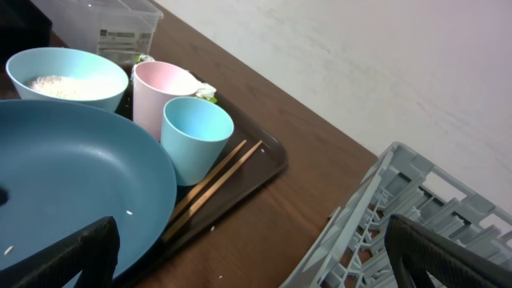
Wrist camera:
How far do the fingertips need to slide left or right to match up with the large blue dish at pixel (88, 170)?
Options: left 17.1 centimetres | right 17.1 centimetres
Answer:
left 17.1 centimetres
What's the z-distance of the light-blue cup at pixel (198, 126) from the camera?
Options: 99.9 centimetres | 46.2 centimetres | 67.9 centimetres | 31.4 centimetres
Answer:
31.4 centimetres
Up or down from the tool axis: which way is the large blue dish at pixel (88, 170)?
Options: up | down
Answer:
down
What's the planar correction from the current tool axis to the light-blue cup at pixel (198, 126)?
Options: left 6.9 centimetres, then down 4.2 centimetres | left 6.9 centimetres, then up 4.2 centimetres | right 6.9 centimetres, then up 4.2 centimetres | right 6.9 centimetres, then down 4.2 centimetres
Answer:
left 6.9 centimetres, then down 4.2 centimetres
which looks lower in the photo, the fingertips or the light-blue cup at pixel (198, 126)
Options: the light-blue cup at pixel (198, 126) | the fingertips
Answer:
the fingertips
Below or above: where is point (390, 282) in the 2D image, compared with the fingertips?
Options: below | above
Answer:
below
